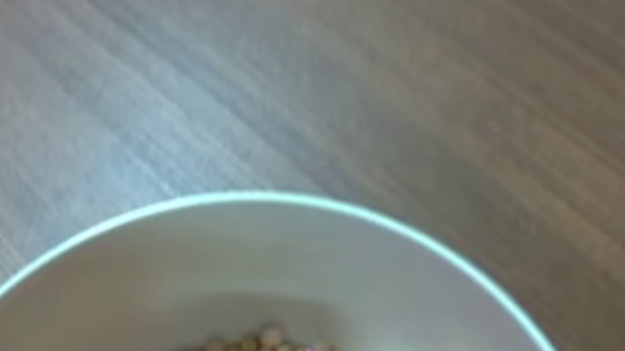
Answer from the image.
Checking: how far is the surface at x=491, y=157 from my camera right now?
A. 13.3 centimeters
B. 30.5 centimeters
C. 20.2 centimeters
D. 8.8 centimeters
B.
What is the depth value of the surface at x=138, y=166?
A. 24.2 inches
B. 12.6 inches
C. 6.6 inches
B.
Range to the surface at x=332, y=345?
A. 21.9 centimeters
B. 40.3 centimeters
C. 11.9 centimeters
A.
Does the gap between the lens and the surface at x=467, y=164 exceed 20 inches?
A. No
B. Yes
A.
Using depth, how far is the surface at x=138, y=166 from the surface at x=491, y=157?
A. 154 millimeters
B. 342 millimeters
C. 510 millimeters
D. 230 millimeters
A.
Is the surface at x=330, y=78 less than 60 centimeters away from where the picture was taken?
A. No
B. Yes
B.
